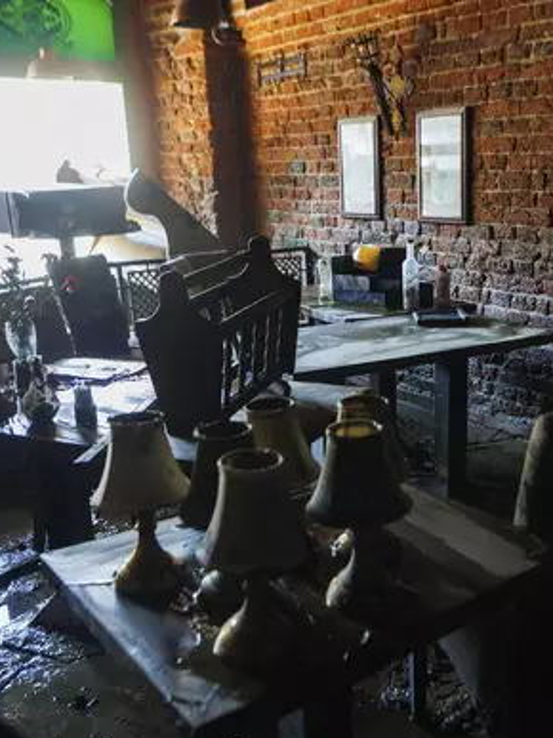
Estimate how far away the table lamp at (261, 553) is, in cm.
112.5
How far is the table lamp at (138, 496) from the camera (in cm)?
135.5
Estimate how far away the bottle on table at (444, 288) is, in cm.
370.9
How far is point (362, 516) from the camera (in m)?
1.242
